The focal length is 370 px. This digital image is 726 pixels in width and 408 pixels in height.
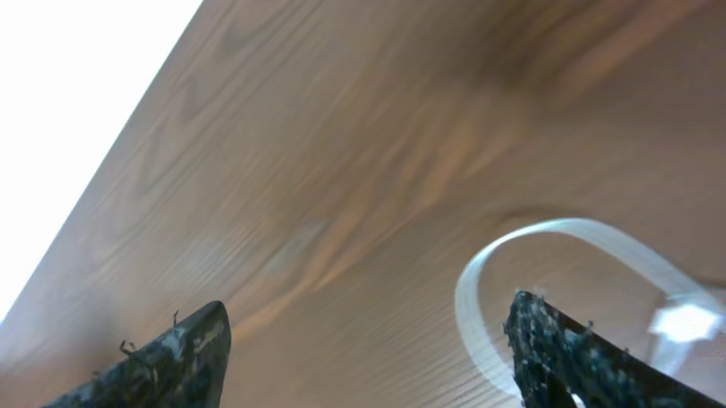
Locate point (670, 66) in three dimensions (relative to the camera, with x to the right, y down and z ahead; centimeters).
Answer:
(16.2, -7.1, 19.0)

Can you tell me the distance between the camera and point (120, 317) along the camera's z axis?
493 mm

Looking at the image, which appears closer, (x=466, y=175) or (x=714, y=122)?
(x=714, y=122)

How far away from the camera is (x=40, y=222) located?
57.9cm

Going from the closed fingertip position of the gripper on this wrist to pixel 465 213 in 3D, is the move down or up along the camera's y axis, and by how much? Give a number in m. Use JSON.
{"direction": "up", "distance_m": 0.027}

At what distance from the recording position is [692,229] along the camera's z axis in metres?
0.183

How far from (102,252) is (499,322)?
54.8cm

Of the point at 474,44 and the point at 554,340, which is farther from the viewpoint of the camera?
the point at 474,44

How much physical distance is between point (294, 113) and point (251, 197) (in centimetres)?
9.3

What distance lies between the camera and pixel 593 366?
6.1 centimetres

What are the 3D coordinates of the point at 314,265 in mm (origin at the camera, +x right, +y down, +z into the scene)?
(-38, 54, 314)

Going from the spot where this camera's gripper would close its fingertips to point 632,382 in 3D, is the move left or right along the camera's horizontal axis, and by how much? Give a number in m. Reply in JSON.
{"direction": "right", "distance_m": 0.041}

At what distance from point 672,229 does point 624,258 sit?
26 mm

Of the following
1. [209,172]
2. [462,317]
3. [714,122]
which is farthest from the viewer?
[209,172]

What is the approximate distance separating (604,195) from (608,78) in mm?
66

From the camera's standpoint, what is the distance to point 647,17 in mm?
196

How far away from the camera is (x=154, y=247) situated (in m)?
0.454

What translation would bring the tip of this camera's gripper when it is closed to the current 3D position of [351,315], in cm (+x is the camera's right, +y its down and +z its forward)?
(-0.7, 5.5, 19.7)

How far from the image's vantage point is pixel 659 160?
0.191 m

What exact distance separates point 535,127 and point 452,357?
159 mm

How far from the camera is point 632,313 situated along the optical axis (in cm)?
19.4

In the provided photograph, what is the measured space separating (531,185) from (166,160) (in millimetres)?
409

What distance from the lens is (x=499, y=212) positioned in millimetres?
234

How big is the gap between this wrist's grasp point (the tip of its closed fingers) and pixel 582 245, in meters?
0.170

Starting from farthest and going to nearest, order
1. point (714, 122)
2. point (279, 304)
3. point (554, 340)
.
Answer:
1. point (279, 304)
2. point (714, 122)
3. point (554, 340)

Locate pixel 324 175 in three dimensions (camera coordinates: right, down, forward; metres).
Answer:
(-0.029, -0.023, 0.313)

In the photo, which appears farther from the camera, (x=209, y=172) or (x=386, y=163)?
(x=209, y=172)
